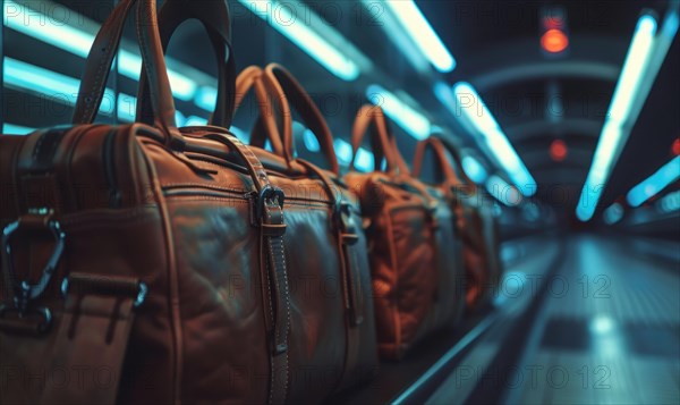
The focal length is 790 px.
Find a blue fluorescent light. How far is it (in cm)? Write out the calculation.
Position in the image: (619, 115)
Endpoints: (583, 219), (651, 17)
Apparent size = sqrt((651 - 583)^2 + (219 - 17)^2) = 213 px
Actual size ≈ 131.7 cm
Distance = focal length * actual size / apparent size = 790 * 131.7 / 213 = 488.5 cm
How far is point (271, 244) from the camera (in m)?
0.880
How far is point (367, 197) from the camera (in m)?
1.305
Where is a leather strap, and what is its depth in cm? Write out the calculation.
Position in the image: (347, 268)
Endpoints: (322, 170), (354, 370)
Apparent size = sqrt((354 - 322)^2 + (370 - 170)^2) = 203 px
Actual size ≈ 27.3 cm
Distance = focal length * actual size / apparent size = 790 * 27.3 / 203 = 106.2 cm
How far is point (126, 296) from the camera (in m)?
0.767
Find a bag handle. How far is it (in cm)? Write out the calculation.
Position in the image: (305, 111)
Endpoints: (270, 64), (337, 174)
Apparent size = sqrt((337 - 270)^2 + (174 - 64)^2) = 129 px
Actual size ≈ 20.1 cm
Distance = focal length * actual size / apparent size = 790 * 20.1 / 129 = 123.1 cm
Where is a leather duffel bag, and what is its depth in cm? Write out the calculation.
Position in the image: (324, 213)
Endpoints: (270, 64), (372, 377)
Apparent size = sqrt((372 - 270)^2 + (377 - 64)^2) = 329 px
Actual size ≈ 45.0 cm
Distance = focal length * actual size / apparent size = 790 * 45.0 / 329 = 108.1 cm
